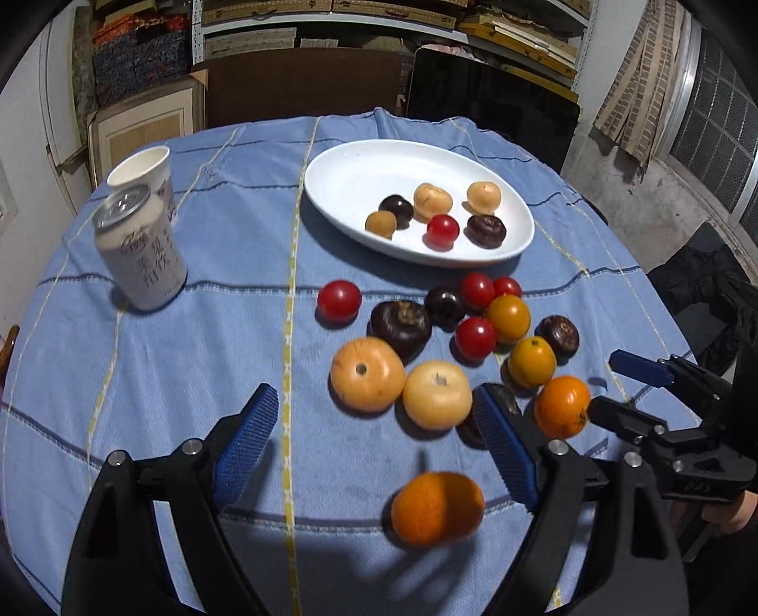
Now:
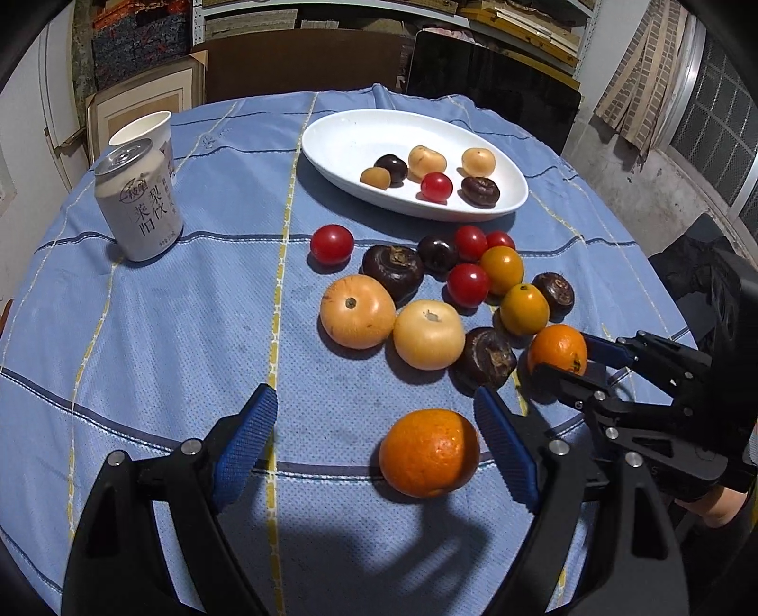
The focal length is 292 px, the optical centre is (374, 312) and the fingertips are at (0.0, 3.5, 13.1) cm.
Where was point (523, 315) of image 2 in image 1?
[531, 370]
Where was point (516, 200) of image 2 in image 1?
[522, 240]
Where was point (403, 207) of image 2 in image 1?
[410, 256]
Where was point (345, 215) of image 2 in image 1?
[351, 263]
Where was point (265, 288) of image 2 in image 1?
[273, 345]
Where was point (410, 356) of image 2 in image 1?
[419, 417]
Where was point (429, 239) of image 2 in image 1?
[437, 291]
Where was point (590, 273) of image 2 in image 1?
[594, 309]
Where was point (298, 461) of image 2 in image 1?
[314, 516]
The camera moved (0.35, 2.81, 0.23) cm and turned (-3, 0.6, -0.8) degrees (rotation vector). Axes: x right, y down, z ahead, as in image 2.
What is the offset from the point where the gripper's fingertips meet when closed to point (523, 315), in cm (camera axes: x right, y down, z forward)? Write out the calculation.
Same point in image 1: (531, 370)
Lens distortion: too large to triangulate
Depth ≈ 17.8 cm
Right of the camera ≈ 10.0 cm
Down from the camera ≈ 0.2 cm
Offset = (right, down, depth) - fingertips = (10.0, 0.2, 17.8) - (0.0, 3.5, 13.1) = (10.0, -3.3, 4.7) cm
Between the fingers? no
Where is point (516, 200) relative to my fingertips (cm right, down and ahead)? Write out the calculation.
Same point in image 1: (522, 240)
Lens distortion: too large to triangulate
Depth ≈ 26.2 cm
Right of the camera ≈ 14.8 cm
Down from the camera ≈ -11.6 cm
Offset = (right, down, depth) - fingertips = (14.8, -11.6, 26.2) - (0.0, 3.5, 13.1) = (14.8, -15.1, 13.1) cm
Between the fingers? no
